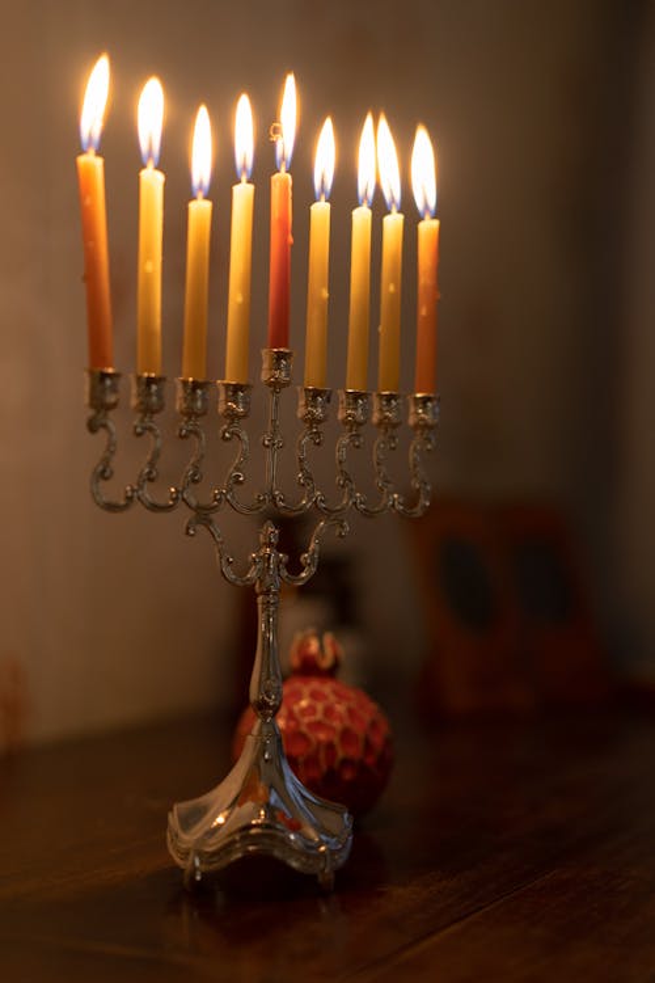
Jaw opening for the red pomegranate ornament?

around 5.8 cm

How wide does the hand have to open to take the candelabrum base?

around 6.2 cm

